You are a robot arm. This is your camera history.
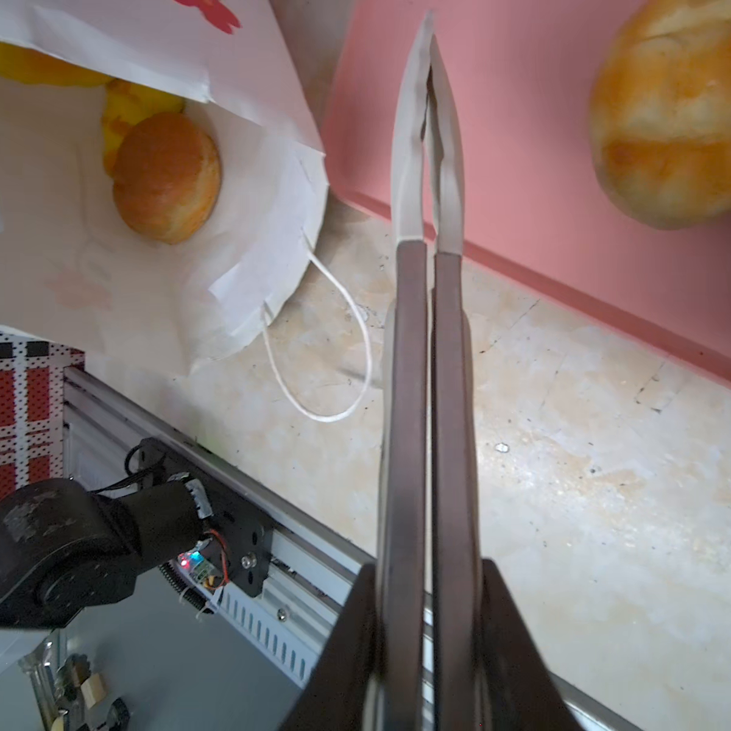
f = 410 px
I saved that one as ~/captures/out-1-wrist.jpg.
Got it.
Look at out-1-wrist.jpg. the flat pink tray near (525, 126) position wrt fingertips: Right 57 mm, up 92 mm and forward 177 mm
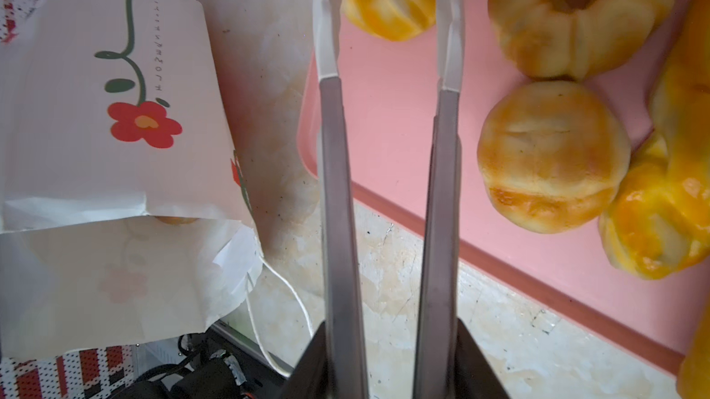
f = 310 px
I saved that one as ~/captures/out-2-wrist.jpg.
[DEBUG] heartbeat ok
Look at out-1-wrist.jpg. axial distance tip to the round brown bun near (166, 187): 260 mm
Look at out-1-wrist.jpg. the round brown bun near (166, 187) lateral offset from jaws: Left 182 mm
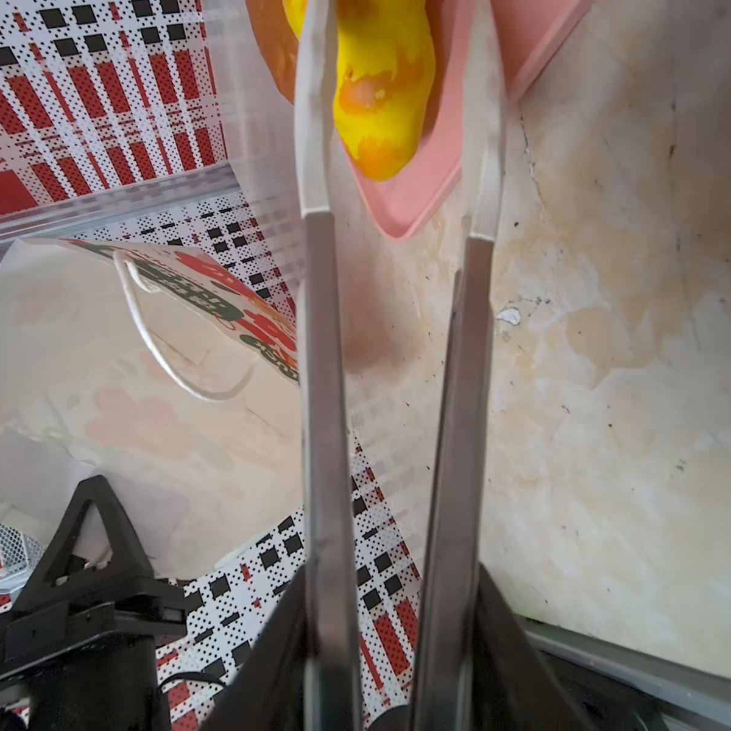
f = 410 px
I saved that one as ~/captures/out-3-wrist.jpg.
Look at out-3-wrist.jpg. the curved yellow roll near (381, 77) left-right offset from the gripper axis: Right 1 mm
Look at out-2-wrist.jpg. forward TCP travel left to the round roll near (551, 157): 76 mm
